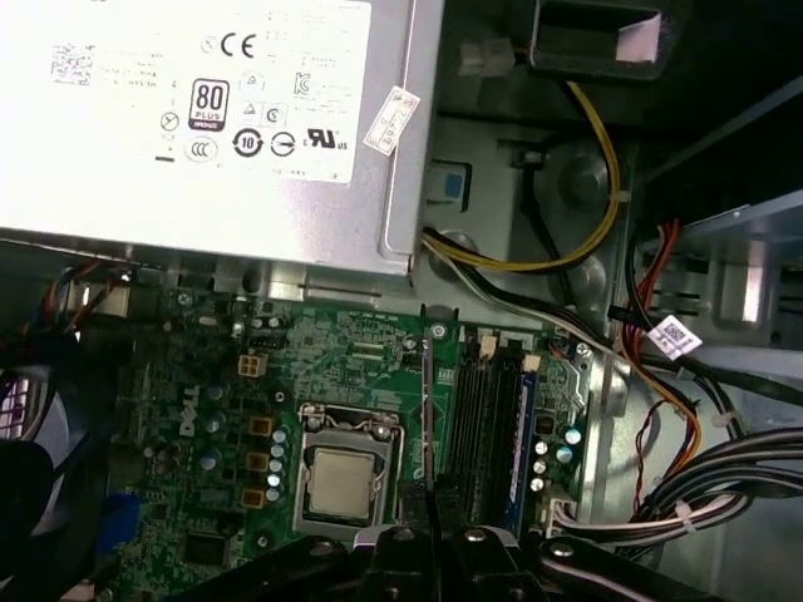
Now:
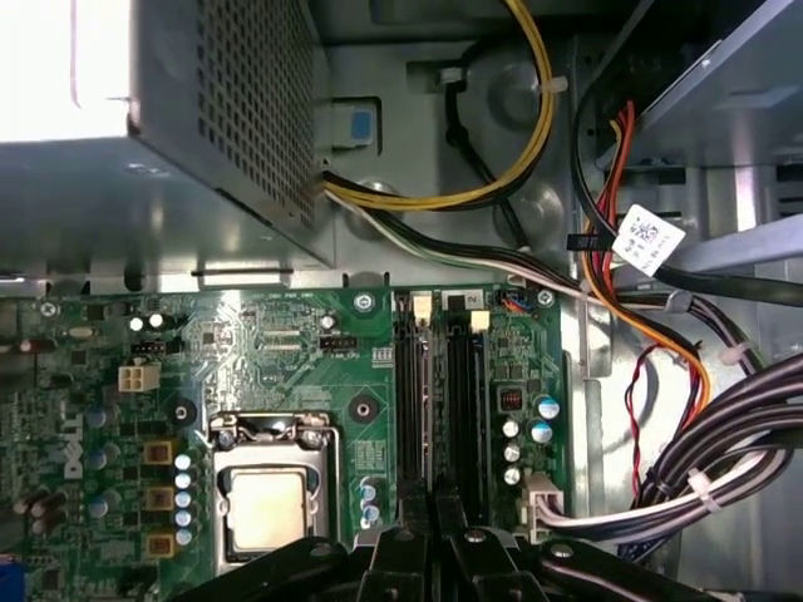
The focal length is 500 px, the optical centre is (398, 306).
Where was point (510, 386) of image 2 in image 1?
[544, 414]
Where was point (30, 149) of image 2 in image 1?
[343, 269]
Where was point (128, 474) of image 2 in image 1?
[230, 439]
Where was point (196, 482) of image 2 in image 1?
[285, 453]
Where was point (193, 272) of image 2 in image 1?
[300, 285]
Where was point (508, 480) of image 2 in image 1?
[533, 488]
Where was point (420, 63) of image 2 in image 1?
[508, 141]
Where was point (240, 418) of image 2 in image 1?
[327, 408]
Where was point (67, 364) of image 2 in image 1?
[192, 344]
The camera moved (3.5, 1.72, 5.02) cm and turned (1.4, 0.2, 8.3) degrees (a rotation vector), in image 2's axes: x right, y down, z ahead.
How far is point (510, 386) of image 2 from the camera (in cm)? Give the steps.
Same point in image 1: (544, 414)
Lens distortion: small
With the camera's turn undone = (544, 414) rotated by (-1.4, -0.2, -8.3) degrees = (558, 404)
Parallax in x = 558 - 510 = 48 px
Pixels from centre = 558 - 398 = 160 px
Depth = (focal length * move right - pixels from centre * move ahead) / parallax = (500 * 3.5 - 160 * 5.02) / 48 = (1750 - 803.2) / 48 = 946.8 / 48 = 19.7 cm
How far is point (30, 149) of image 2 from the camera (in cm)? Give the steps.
Same point in image 1: (343, 269)
Lens distortion: small
With the camera's turn undone = (343, 269) rotated by (-1.4, -0.2, -8.3) degrees = (337, 290)
Parallax in x = 337 - 30 = 307 px
Pixels from centre = 337 - 398 = -61 px
Depth = (focal length * move right - pixels from centre * move ahead) / parallax = (500 * 3.5 - (-61) * 5.02) / 307 = (1750 - (-306.22)) / 307 = 2056.22 / 307 = 6.7 cm
